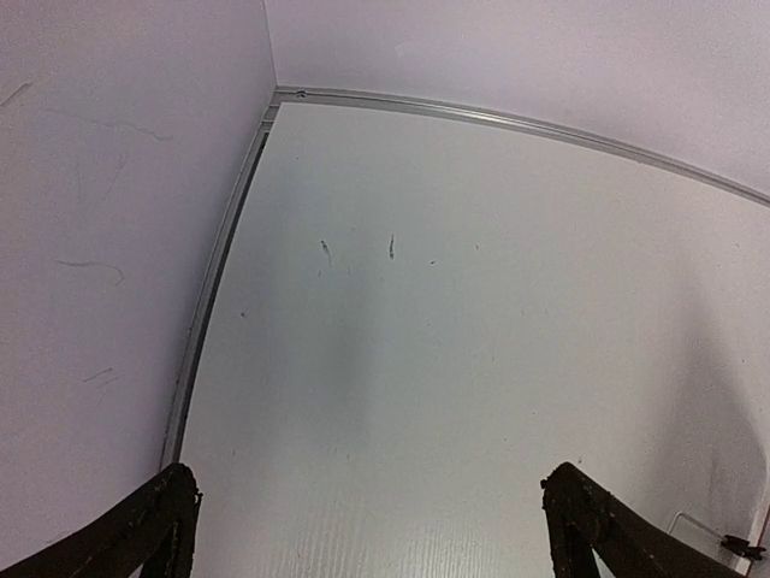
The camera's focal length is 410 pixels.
Q: Fingertips to the whiteboard located at (463, 307): how far in metres? Digits only.
A: 0.28
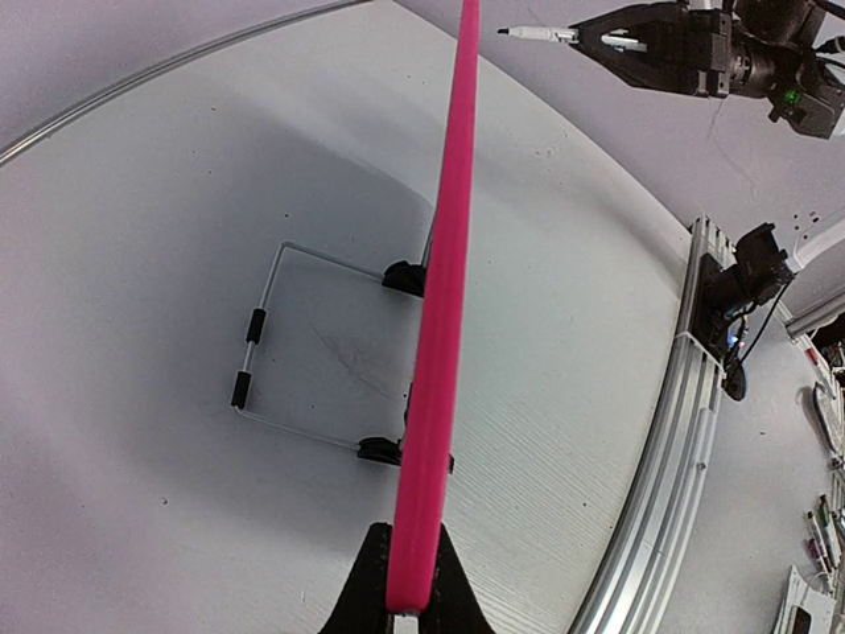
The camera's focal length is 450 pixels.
Q: Fingertips to the marker located at (541, 33): how far in metres? Digits only.
A: 0.28
